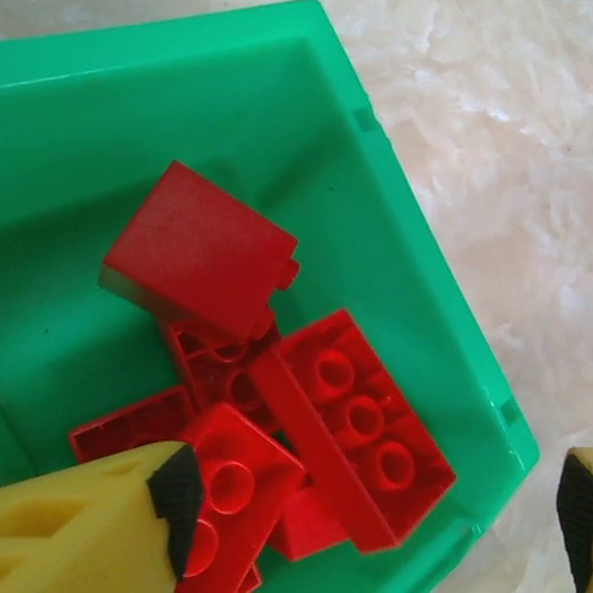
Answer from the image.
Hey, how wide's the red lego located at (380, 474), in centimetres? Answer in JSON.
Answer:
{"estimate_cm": 3.4}
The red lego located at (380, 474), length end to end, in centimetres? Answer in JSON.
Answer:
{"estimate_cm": 6.2}
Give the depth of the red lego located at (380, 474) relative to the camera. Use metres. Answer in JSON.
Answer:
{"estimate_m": 0.142}
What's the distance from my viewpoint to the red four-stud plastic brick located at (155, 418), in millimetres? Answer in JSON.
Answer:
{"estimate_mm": 145}
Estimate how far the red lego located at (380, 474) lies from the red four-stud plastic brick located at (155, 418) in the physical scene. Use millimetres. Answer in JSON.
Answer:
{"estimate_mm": 65}
